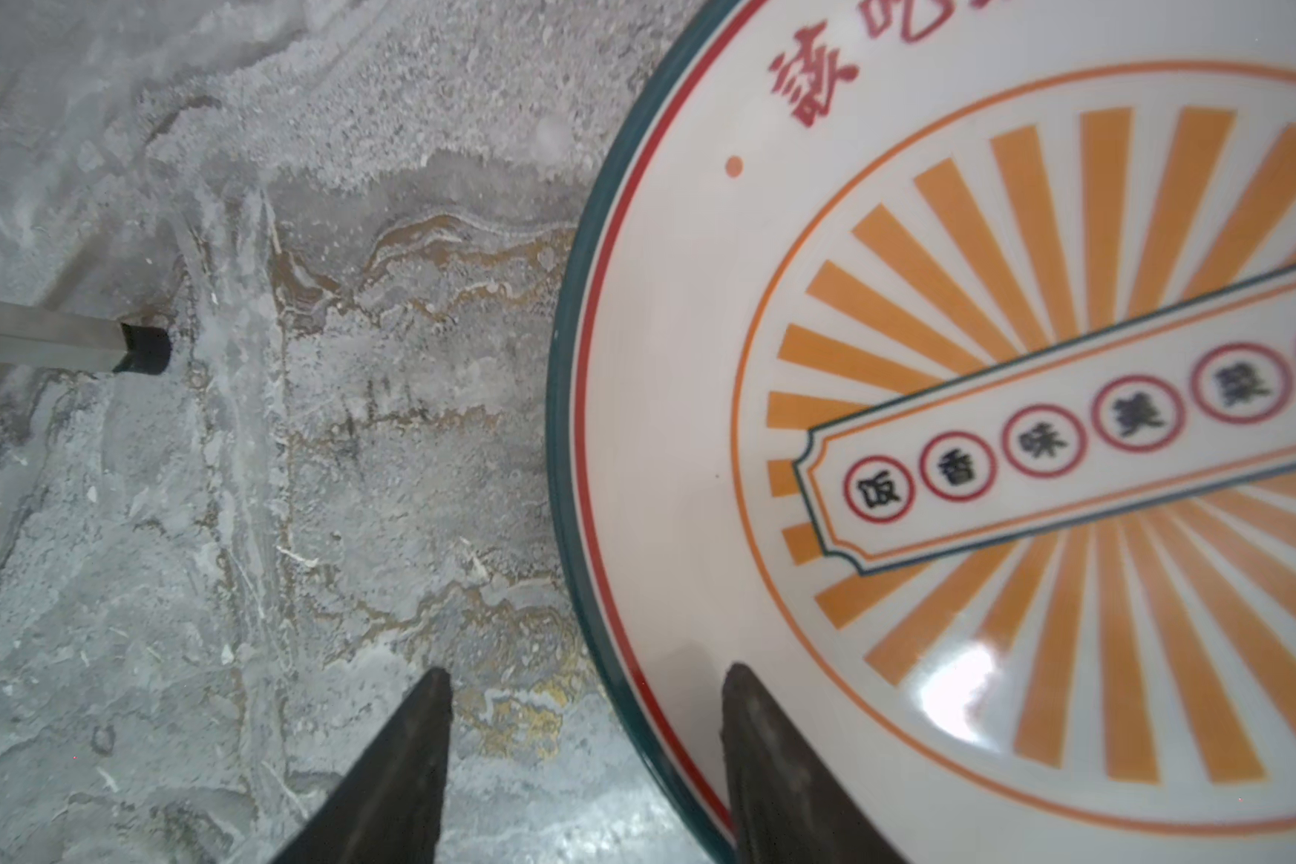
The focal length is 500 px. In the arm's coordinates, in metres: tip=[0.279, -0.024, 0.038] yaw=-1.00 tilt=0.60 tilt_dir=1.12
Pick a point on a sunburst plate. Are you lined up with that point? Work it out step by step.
Sunburst plate: at (986, 436)
Where the gripper would land if lowered straight down: (610, 672)
Error right in the picture ~ 0.073 m
Error up in the picture ~ 0.047 m
Picture right, in the arm's axes = (cos(yaw), sin(yaw)) = (cos(-1.00), sin(-1.00)) = (0.540, -0.841)
Picture up, in the arm's axes = (-sin(yaw), cos(yaw)) = (0.841, 0.540)
Move = error right * picture right + error up * picture up = 0.073 * (0.540, -0.841) + 0.047 * (0.841, 0.540) = (0.079, -0.036) m
New position = tip + move = (0.279, -0.024) + (0.079, -0.036) = (0.358, -0.060) m
Distance to move = sqrt(0.079**2 + (-0.036)**2) = 0.087 m
Lined up (within 0.02 m)? 0.087 >= 0.02, so no
